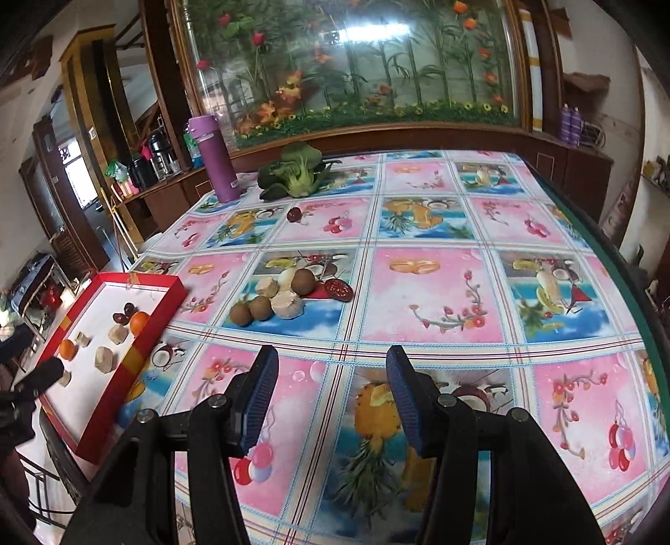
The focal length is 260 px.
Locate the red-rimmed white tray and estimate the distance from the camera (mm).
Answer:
(138, 356), 215 mm

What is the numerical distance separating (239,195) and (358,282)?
0.441 m

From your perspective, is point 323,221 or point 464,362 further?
point 323,221

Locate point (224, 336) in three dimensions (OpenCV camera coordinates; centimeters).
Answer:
(-10.6, 5.3, 23.6)

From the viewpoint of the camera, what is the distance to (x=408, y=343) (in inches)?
7.67

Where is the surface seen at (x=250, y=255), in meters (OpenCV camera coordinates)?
(-0.110, -0.037, 0.335)

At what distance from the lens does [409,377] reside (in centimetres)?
9.1

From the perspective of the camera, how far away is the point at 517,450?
0.155ft

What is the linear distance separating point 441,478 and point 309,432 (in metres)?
0.130

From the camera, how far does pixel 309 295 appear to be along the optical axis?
0.848 ft

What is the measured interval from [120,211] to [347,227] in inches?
85.87

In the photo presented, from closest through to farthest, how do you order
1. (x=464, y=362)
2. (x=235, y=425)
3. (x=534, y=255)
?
(x=235, y=425) → (x=464, y=362) → (x=534, y=255)

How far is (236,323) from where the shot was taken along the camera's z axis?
235mm

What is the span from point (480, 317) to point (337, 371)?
130 mm

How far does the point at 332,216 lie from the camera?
0.374 metres

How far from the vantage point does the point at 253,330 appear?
0.775ft

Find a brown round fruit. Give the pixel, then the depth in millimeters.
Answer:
(261, 307), 235 millimeters

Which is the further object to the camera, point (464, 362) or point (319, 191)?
point (319, 191)

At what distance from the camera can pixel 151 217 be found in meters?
1.797
